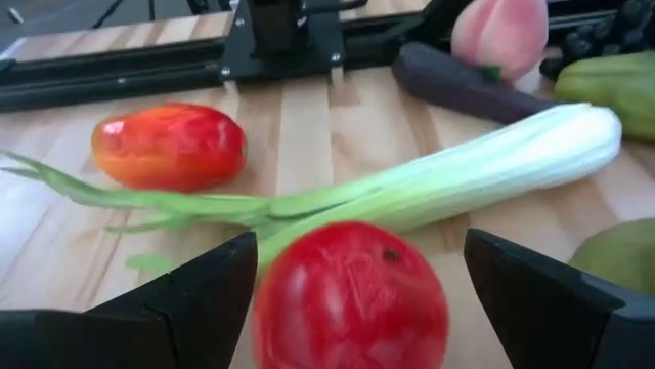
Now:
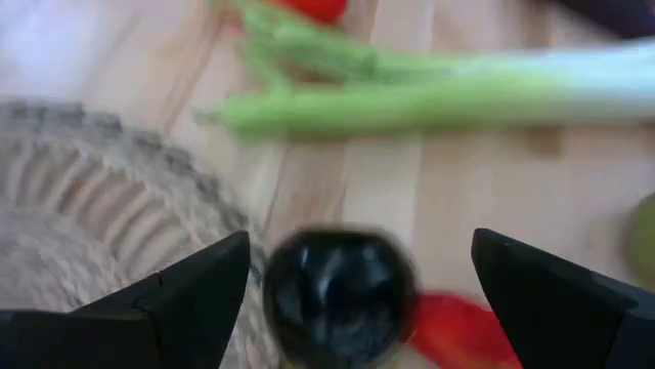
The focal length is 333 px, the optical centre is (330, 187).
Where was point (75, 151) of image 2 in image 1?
out of view
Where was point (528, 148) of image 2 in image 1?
[442, 238]
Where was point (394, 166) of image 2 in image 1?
hidden
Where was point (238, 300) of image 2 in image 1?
on the gripper
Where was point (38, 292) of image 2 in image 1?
out of view
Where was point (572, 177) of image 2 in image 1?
hidden
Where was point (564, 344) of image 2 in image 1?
on the gripper
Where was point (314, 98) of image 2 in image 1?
hidden
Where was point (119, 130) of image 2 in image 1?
hidden
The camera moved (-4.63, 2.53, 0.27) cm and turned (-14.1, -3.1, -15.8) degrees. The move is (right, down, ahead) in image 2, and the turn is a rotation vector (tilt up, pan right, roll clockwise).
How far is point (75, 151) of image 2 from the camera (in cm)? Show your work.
Same point in image 1: out of view, so can't triangulate
Estimated depth ≈ 19.9 cm
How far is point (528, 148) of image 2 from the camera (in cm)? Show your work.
Same point in image 1: (442, 238)
Lens distortion: small
Corrected for the turn = (442, 238) rotated by (14.1, 3.1, 15.8) degrees = (453, 188)
Parallax in x = 453 - 528 = -75 px
Pixels from centre = 453 - 330 = 123 px
Depth = (focal length · move right - pixels from centre · move ahead) / parallax = (333 · (-4.63) - 123 · 0.27) / (-75) = (-1541.79 - 33.21) / (-75) = -1575 / (-75) = 21.0 cm
